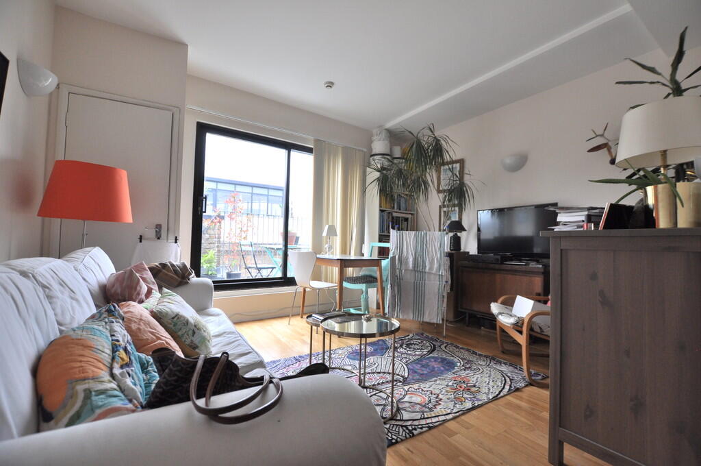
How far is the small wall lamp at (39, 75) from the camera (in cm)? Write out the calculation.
Endpoints: (17, 77), (57, 77)
Actual size ≈ 22.7 cm
Size in pixels = 57 − 17 = 40 px
Focal length ≈ 290 px
Distance = focal length × actual size ÷ size in pixels = 290 × 22.7 ÷ 40 = 164.6 cm
